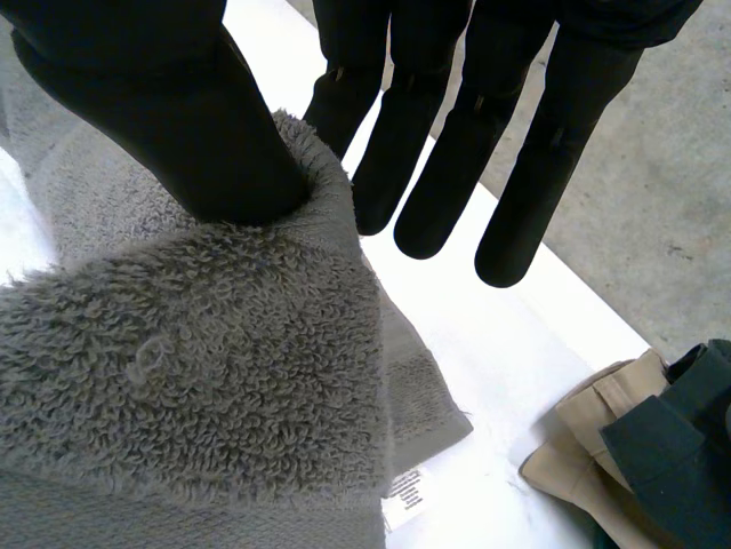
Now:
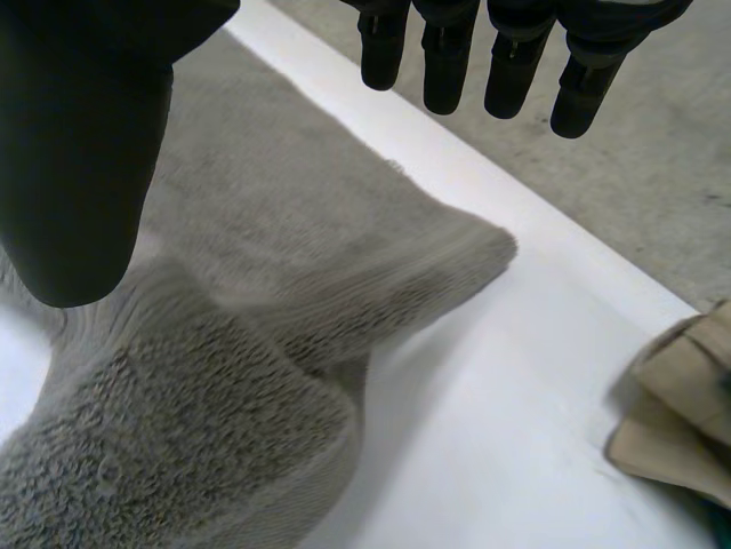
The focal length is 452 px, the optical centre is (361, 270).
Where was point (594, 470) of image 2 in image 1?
[508, 483]
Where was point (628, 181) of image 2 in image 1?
[605, 223]
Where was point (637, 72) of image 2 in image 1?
[624, 128]
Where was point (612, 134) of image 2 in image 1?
[596, 179]
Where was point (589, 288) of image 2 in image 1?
[548, 322]
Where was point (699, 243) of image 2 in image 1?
[660, 287]
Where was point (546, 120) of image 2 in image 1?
hidden
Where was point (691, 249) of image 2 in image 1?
[653, 292]
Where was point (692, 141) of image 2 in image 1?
[664, 196]
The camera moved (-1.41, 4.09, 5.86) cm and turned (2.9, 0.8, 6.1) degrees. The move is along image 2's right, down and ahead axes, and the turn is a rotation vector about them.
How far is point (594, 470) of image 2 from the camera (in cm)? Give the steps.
In image 1: (508, 483)
Lens distortion: small
Corrected for the turn = (508, 483) rotated by (-2.9, -0.8, -6.1) degrees = (528, 493)
Disparity in x = 528 − 594 = -66 px
Pixels from centre = 528 − 361 = 167 px
Depth = (focal length × move right − pixels from centre × move ahead) ÷ disparity = (452 × (-1.41) − 167 × 5.86) ÷ (-66) = (-637.32 − 978.62) ÷ (-66) = -1615.94 ÷ (-66) = 24.5 cm
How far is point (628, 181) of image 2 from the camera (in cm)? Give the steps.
In image 1: (605, 223)
Lens distortion: small
Corrected for the turn = (605, 223) rotated by (-2.9, -0.8, -6.1) degrees = (591, 221)
Disparity in y = 221 − 181 = 40 px
Pixels from centre = 221 − 270 = -49 px
Depth = (focal length × move down − pixels from centre × move ahead) ÷ disparity = (452 × 4.09 − (-49) × 5.86) ÷ 40 = (1848.68 − (-287.14)) ÷ 40 = 2135.82 ÷ 40 = 53.4 cm
